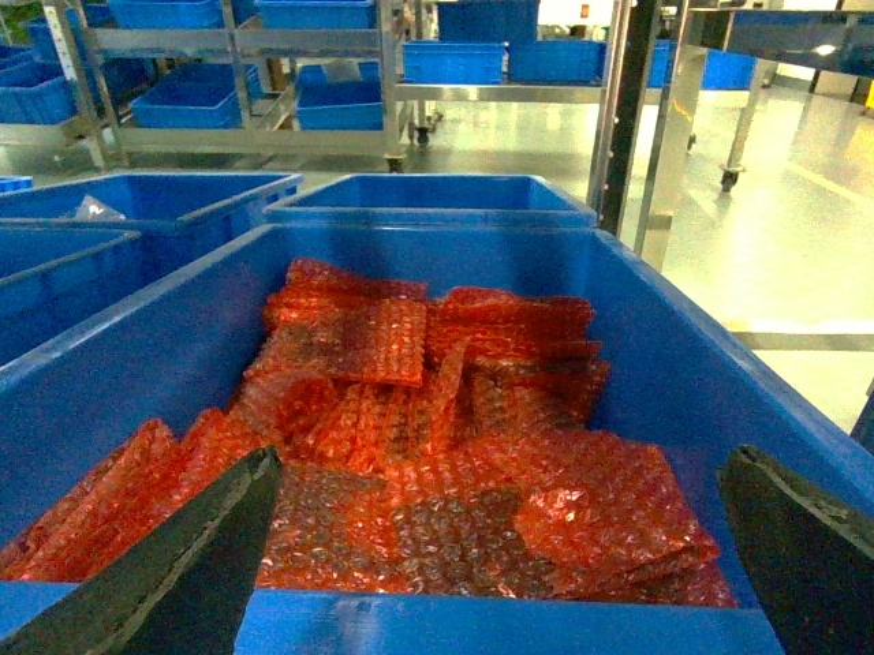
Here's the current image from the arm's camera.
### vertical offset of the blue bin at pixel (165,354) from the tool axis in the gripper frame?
Down: 0.112 m.

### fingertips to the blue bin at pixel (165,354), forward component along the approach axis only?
Approximately 0.216 m.

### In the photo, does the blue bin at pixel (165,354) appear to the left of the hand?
Yes

